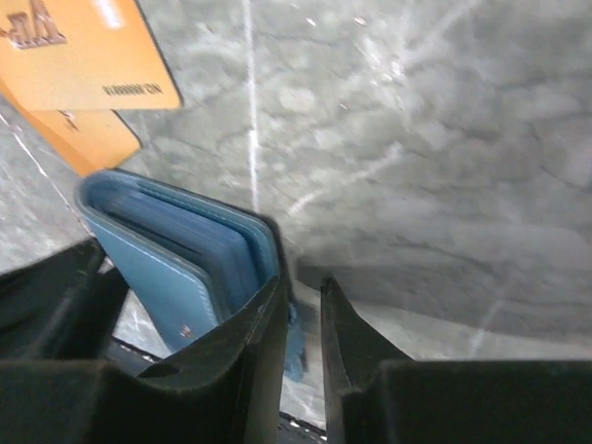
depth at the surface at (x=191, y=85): 0.12 meters
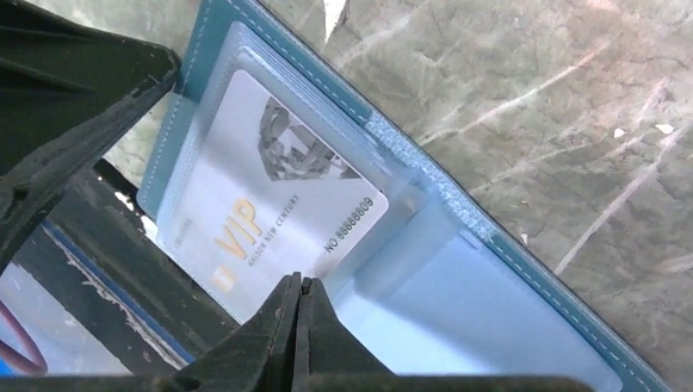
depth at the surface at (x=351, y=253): 0.16 meters
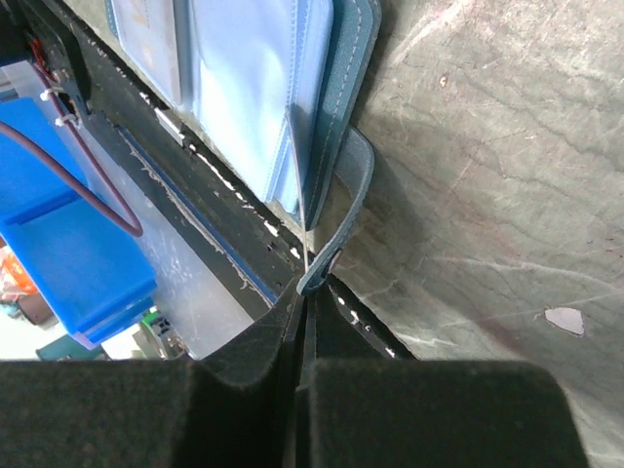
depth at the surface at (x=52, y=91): 0.44 meters
